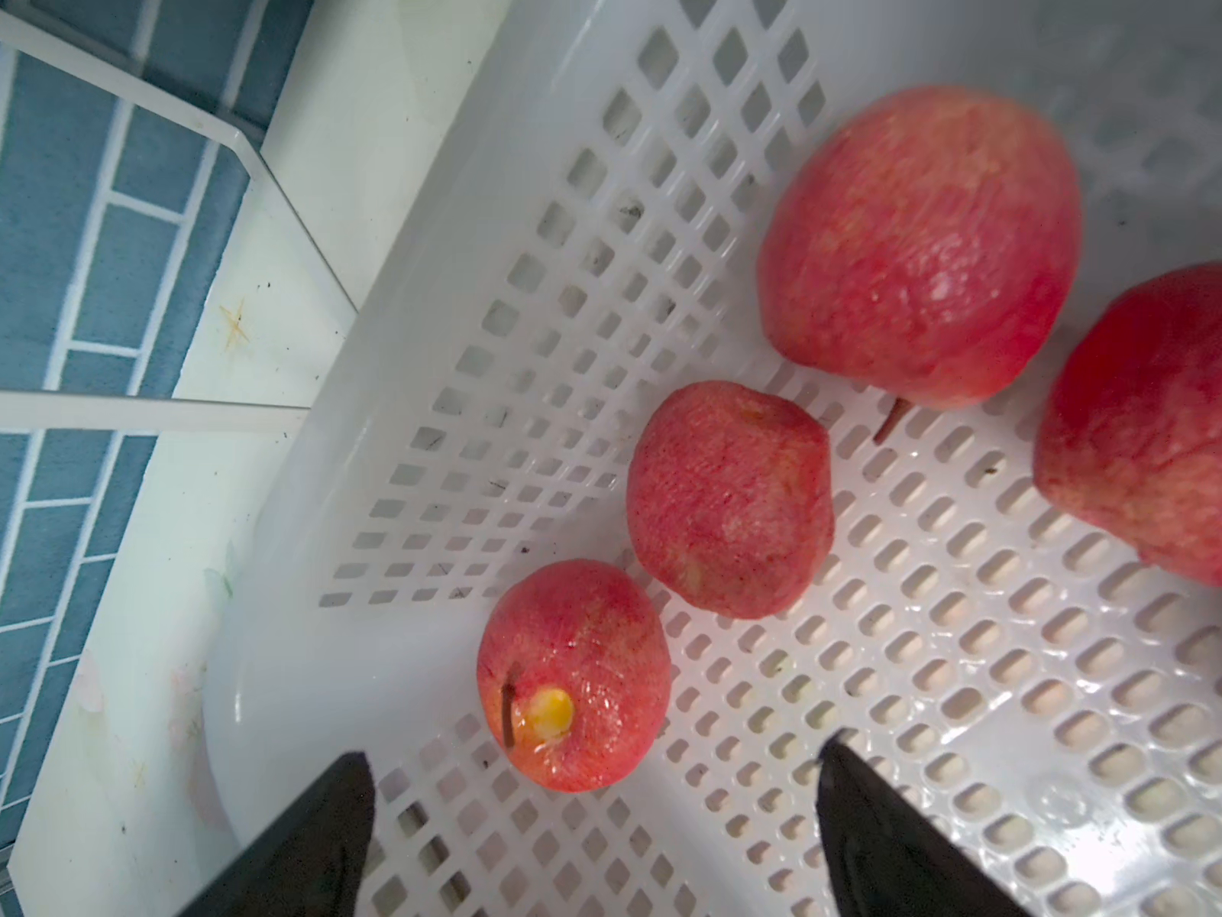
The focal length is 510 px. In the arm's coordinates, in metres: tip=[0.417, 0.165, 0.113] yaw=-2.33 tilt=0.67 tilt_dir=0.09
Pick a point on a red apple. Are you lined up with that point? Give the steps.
Red apple: pixel (571, 654)
Where the gripper would land if lowered vertically: (721, 625)
Offset right in the image ≈ -0.028 m
Offset up in the image ≈ 0.003 m
Image right, in the arm's axes = (cos(yaw), sin(yaw)) = (cos(-2.33), sin(-2.33)) = (-0.688, -0.725)
Image up, in the arm's axes = (-sin(yaw), cos(yaw)) = (0.725, -0.688)
Move = offset right × image right + offset up × image up = -0.028 × (-0.688, -0.725) + 0.003 × (0.725, -0.688) = (0.021, 0.018) m
Goal = tip + move = (0.417, 0.165) + (0.021, 0.018) = (0.438, 0.183) m
Length of the move = √(0.021² + 0.018²) = 0.028 m
Lined up (within 0.02 m)? 0.028 ≥ 0.02, so no
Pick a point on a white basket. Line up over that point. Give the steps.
White basket: pixel (1060, 689)
Where the gripper would land if lowered vertically: (721, 625)
Offset right in the image ≈ 0.088 m
Offset up in the image ≈ -0.004 m
Image right, in the arm's axes = (cos(yaw), sin(yaw)) = (cos(-2.33), sin(-2.33)) = (-0.688, -0.725)
Image up, in the arm's axes = (-sin(yaw), cos(yaw)) = (0.725, -0.688)
Move = offset right × image right + offset up × image up = 0.088 × (-0.688, -0.725) + (-0.004) × (0.725, -0.688) = (-0.063, -0.061) m
Goal = tip + move = (0.417, 0.165) + (-0.063, -0.061) = (0.354, 0.104) m
Length of the move = √((-0.063)² + (-0.061)²) = 0.088 m
Lined up already (within 0.02 m)? 0.088 ≥ 0.02, so no
